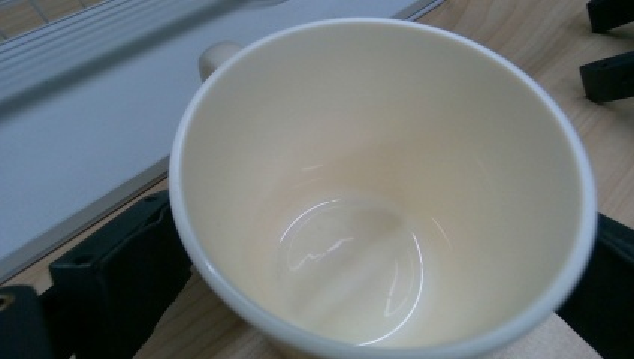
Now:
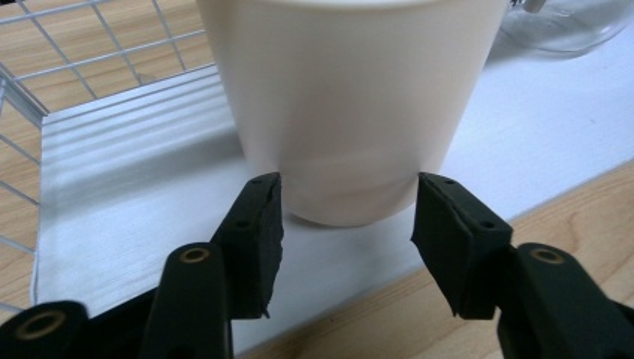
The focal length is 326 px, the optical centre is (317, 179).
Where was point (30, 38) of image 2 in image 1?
out of view
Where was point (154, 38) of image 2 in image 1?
out of view
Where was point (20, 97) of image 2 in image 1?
out of view
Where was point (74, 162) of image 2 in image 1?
out of view
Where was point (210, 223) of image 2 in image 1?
out of view
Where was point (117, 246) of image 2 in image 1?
out of view
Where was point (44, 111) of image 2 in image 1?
out of view
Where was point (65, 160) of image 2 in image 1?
out of view
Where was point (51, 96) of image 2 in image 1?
out of view
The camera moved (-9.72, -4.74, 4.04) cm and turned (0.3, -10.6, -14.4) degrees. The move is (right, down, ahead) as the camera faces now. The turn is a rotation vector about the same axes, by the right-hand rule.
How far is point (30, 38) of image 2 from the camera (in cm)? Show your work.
Match in image 1: out of view, so can't triangulate
Estimated depth ≈ 23.8 cm
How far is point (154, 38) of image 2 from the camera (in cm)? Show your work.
Match in image 1: out of view, so can't triangulate
Estimated depth ≈ 23.1 cm
